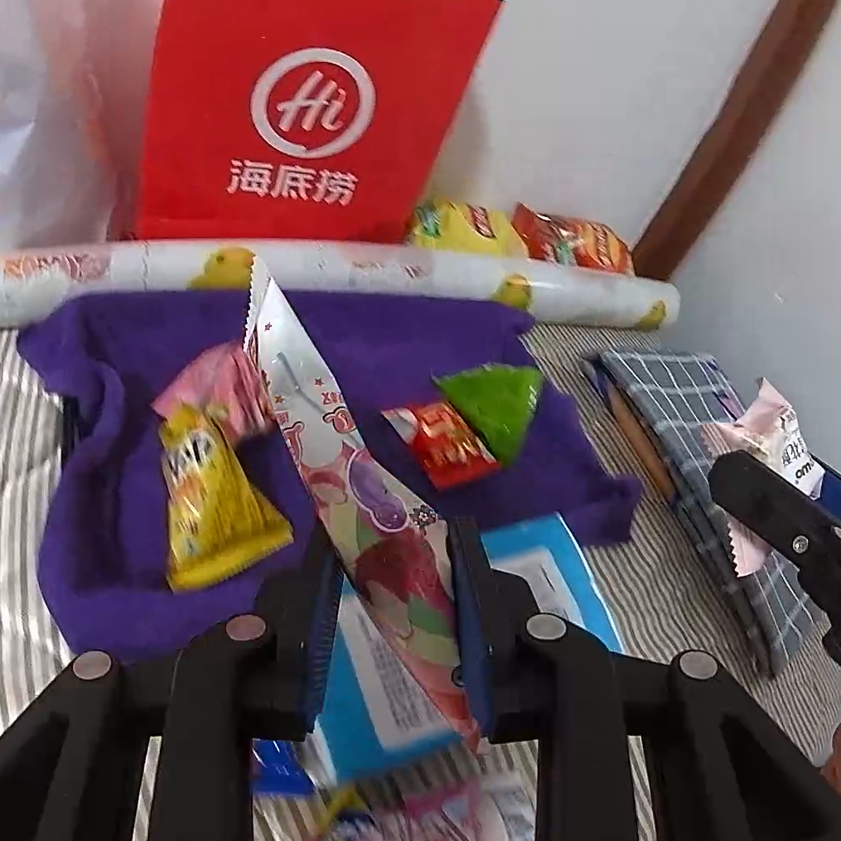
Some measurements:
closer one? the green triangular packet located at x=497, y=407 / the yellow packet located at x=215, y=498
yellow packet
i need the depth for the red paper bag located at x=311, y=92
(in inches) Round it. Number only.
12
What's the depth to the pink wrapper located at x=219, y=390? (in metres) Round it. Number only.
0.26
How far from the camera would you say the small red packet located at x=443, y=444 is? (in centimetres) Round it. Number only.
32
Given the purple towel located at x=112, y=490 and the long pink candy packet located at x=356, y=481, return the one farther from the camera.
purple towel
